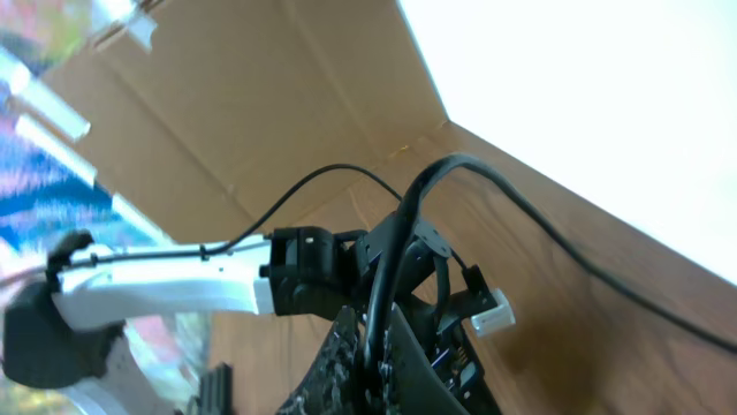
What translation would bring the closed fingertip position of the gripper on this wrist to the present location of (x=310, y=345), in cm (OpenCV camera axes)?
(-10.3, 22.9, 61.2)

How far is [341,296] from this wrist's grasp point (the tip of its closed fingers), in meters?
0.25

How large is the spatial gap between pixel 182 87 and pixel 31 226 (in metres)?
0.51

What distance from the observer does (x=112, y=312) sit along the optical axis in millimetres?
317

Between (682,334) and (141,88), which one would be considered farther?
(141,88)

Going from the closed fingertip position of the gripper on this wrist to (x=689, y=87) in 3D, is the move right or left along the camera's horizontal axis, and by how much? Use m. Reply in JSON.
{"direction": "right", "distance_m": 0.297}

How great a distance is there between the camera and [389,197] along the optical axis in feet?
3.01

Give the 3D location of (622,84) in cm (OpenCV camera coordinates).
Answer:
(28.3, -13.3, 40.7)

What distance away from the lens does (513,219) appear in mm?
682

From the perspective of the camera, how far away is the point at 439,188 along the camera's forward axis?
2.790 ft

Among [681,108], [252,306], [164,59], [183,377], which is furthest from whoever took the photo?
[183,377]

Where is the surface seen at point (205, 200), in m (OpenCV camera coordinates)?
(-0.415, -0.015, 0.970)

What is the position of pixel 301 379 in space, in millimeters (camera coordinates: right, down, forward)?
(-113, 309, 660)

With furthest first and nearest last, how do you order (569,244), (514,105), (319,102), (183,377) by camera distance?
(183,377)
(319,102)
(514,105)
(569,244)

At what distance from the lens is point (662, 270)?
1.622 feet

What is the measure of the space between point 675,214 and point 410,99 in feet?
2.14

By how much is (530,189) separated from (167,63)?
79.5 centimetres

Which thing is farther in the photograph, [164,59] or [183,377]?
[183,377]

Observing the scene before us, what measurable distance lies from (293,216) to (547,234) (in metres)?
0.67

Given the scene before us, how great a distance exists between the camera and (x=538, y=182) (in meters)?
0.71

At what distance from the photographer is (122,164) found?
0.88m

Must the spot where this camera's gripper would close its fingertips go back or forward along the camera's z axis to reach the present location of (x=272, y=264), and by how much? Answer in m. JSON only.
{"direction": "forward", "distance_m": 0.238}

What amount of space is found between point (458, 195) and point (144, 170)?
29.21 inches

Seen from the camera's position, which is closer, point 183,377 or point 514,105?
point 514,105

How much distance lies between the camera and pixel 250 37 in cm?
81.2

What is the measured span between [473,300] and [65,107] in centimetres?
91.3

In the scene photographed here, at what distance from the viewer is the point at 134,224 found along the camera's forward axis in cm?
95.5
